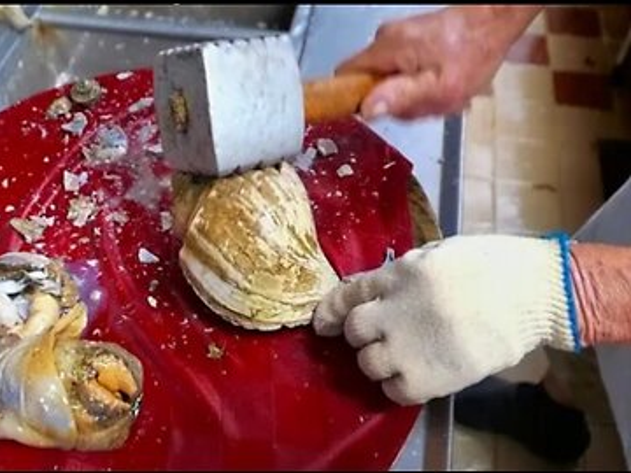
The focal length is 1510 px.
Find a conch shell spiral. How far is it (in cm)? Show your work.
Position in the image: (251, 247)
Opposite edges: (183, 174), (307, 323)
Span in the image = √((307 - 183)² + (323 - 174)²) = 194 px
True span ≈ 13.7 cm
Distance from the camera = focal length · true span / span in the image = 1510 · 13.7 / 194 = 106.6 cm
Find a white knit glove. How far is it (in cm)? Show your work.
Position in the image: (454, 312)
Opposite edges: (321, 333), (567, 288)
Span in the image = √((567 - 321)² + (333 - 288)²) = 250 px
True span ≈ 16.9 cm
Distance from the camera = focal length · true span / span in the image = 1510 · 16.9 / 250 = 102.1 cm
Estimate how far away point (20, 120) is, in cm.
121.8
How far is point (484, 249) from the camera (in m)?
1.03
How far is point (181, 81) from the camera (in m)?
1.03
